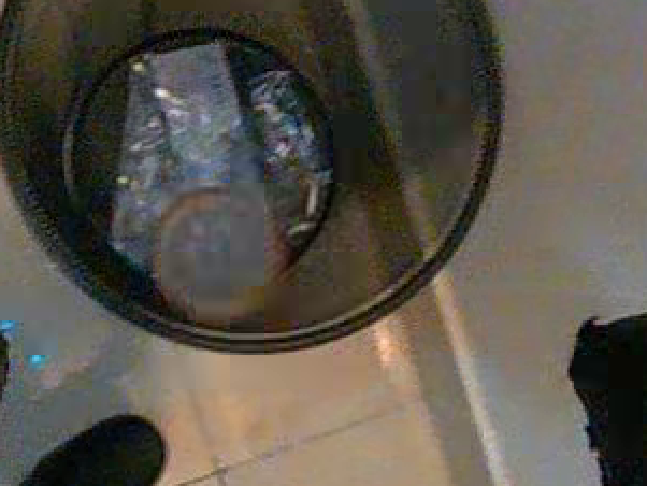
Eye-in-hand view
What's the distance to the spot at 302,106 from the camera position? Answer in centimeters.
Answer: 62.0
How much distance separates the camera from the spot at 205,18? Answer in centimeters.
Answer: 61.3
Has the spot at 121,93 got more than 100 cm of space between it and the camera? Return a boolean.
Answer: false
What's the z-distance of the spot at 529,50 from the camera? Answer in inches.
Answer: 16.5
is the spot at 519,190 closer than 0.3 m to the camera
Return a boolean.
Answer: false
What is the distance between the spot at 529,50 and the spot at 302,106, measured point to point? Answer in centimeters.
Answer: 22.9
